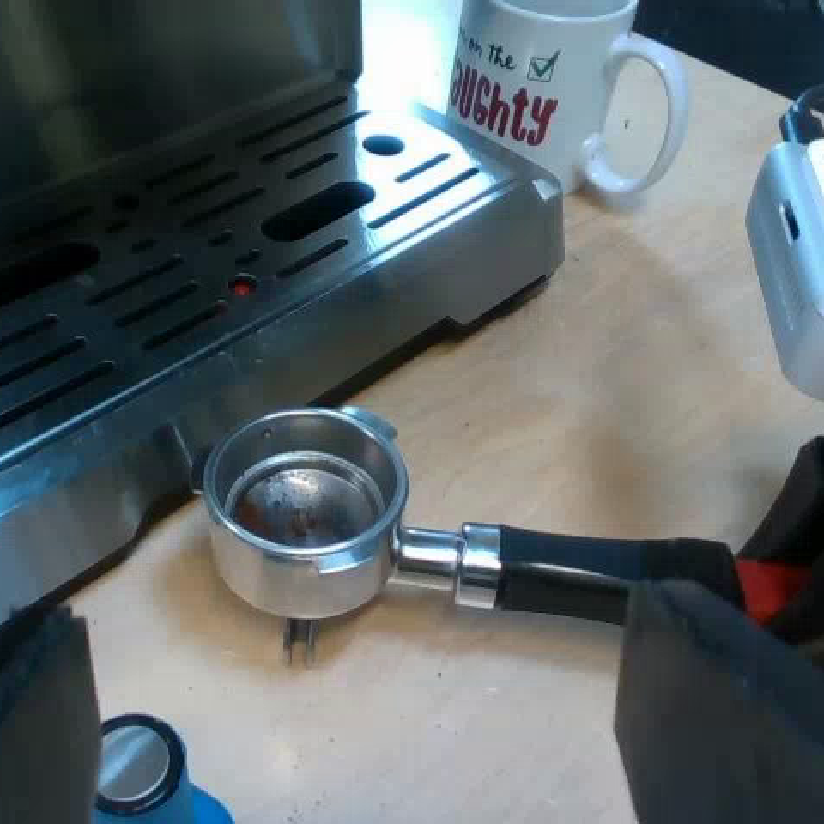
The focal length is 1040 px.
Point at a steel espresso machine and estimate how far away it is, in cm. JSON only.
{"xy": [112, 309], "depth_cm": 36.2}
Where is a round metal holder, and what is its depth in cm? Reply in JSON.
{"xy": [301, 515], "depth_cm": 31.3}
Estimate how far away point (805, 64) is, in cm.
105.2
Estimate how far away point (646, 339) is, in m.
0.461
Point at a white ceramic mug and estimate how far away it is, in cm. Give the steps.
Pixel: (575, 86)
Edge pixels: (448, 102), (687, 102)
Size in pixels = 687 - 448 = 239 px
Physical size ~ 11.6 cm
Distance from the camera = focal length * physical size / size in pixels = 1040 * 11.6 / 239 = 50.5 cm
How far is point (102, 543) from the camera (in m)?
0.331
